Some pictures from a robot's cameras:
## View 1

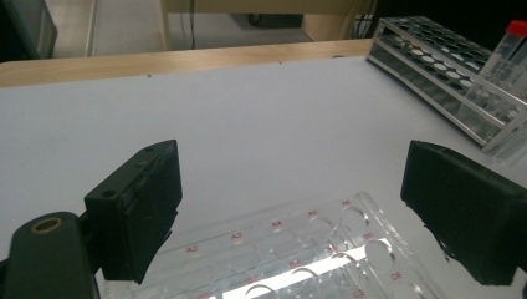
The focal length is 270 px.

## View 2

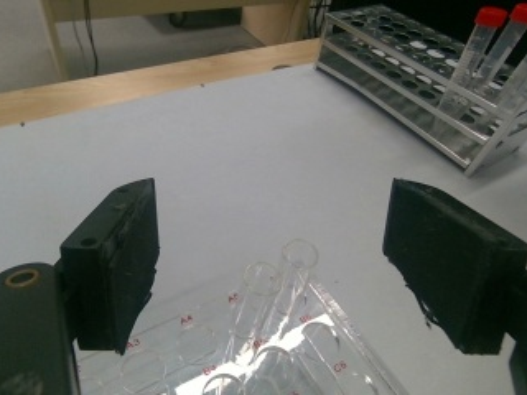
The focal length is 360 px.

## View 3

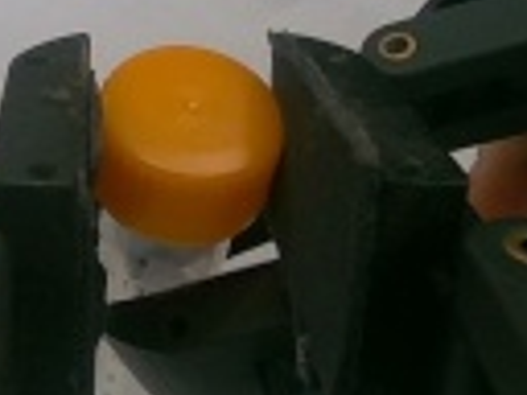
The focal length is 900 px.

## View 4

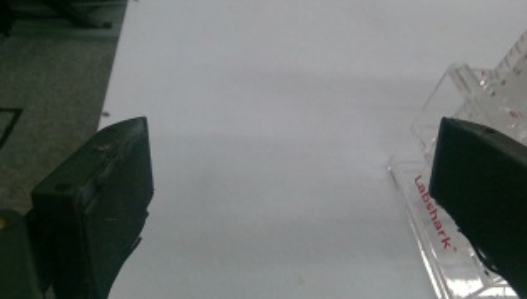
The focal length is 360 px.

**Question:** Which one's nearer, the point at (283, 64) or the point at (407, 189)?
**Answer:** the point at (407, 189)

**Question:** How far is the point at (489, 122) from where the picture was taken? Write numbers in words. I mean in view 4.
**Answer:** fourteen centimetres

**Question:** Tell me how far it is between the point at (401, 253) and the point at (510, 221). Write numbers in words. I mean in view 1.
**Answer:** ten centimetres

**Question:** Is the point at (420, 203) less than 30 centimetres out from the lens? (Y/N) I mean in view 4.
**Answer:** Y

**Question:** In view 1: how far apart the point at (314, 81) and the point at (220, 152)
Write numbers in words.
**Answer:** twenty centimetres

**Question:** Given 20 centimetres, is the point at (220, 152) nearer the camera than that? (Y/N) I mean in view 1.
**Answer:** N

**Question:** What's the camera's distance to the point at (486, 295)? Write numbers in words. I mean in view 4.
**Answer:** seventeen centimetres

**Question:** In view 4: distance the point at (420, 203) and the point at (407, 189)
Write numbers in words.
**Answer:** one centimetre

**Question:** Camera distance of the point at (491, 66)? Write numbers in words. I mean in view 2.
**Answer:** thirty-seven centimetres

